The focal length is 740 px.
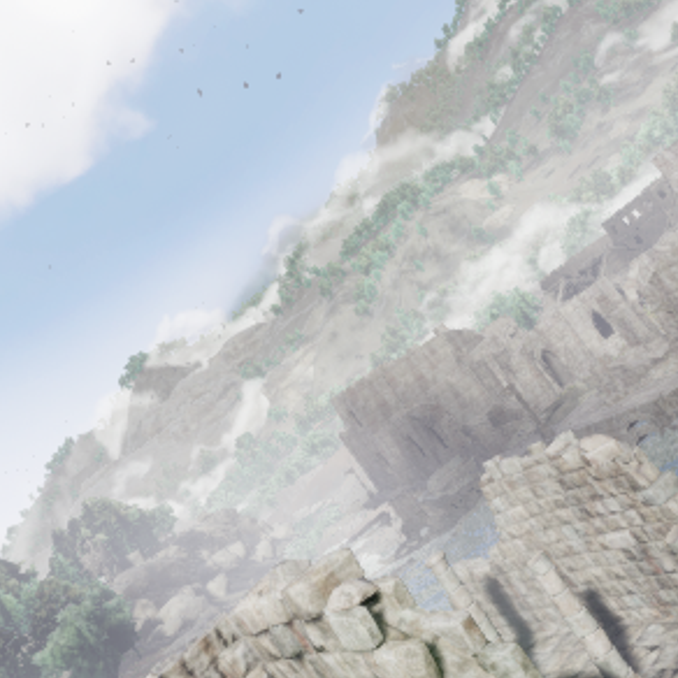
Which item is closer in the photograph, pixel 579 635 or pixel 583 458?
pixel 579 635

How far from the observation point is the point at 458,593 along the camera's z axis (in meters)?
18.9

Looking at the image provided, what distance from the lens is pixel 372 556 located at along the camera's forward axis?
2713 inches

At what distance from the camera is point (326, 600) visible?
760cm

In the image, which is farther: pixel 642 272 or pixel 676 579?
pixel 642 272

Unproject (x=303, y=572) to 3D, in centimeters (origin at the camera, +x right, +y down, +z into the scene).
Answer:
(-44, 266, 821)

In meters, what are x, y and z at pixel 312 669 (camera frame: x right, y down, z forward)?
(-0.34, 3.87, 8.41)

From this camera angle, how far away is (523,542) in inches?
800

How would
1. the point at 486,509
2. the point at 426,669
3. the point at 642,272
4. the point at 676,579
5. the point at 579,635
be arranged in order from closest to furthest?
1. the point at 426,669
2. the point at 579,635
3. the point at 676,579
4. the point at 486,509
5. the point at 642,272

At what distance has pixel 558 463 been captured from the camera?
18.1 m

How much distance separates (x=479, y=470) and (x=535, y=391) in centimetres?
937

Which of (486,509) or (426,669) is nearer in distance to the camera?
(426,669)

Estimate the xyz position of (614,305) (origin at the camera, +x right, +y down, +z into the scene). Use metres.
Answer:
(19.97, -2.17, 57.57)

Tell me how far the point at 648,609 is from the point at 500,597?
4847 millimetres

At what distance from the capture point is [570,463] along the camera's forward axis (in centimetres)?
1772

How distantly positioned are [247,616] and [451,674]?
3185mm

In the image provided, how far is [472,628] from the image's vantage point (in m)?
6.74

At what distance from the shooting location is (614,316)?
5807cm

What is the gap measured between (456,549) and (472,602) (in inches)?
1336

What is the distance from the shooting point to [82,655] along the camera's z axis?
198 ft

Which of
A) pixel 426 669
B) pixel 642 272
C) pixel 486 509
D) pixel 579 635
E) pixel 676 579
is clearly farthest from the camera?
pixel 642 272

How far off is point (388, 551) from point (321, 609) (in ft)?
185

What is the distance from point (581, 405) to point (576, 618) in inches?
1764
